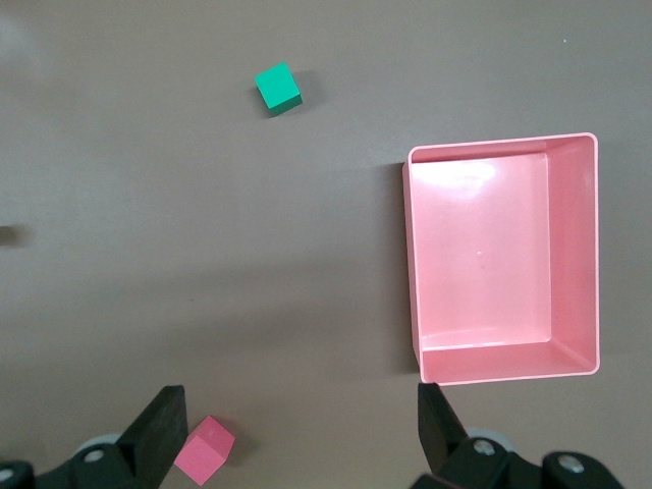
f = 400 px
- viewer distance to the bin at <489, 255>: 614mm
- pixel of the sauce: No sauce visible
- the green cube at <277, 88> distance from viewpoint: 548mm
